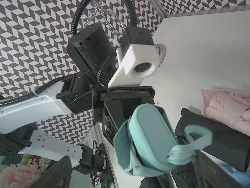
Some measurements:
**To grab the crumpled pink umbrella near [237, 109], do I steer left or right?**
My answer: right.

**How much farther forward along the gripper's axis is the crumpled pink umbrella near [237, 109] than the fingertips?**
About 16.0 centimetres.

